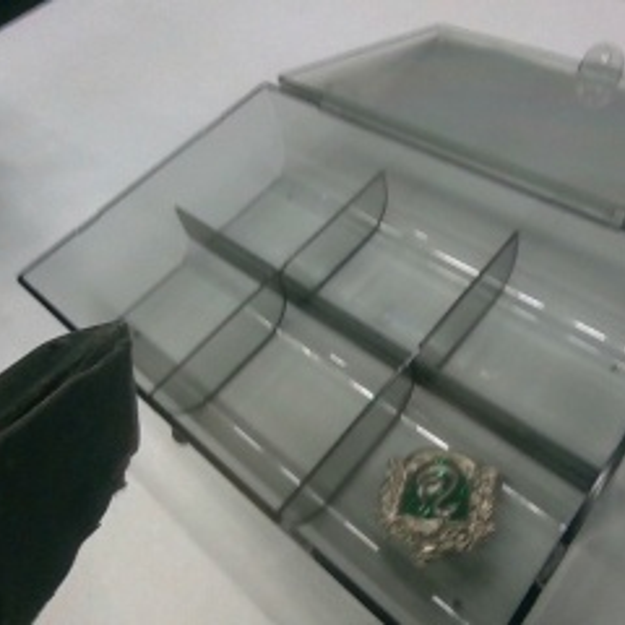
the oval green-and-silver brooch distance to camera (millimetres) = 163
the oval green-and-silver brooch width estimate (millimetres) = 32
